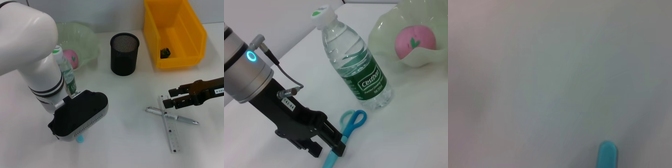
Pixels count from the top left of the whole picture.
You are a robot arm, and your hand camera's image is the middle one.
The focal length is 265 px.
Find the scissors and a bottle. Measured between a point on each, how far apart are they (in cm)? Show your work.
Scissors: at (343, 138), depth: about 41.3 cm
Bottle: at (355, 70), depth: about 37.1 cm
Difference across the image: about 10.3 cm
Depth difference = 41.3 - 37.1 = 4.2 cm
Straight-line distance = sqrt(difference across the image^2 + depth difference^2) = sqrt(10.3^2 + 4.2^2) = 11.1 cm
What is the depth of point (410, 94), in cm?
42.1
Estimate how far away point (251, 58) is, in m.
0.287
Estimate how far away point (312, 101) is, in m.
0.554
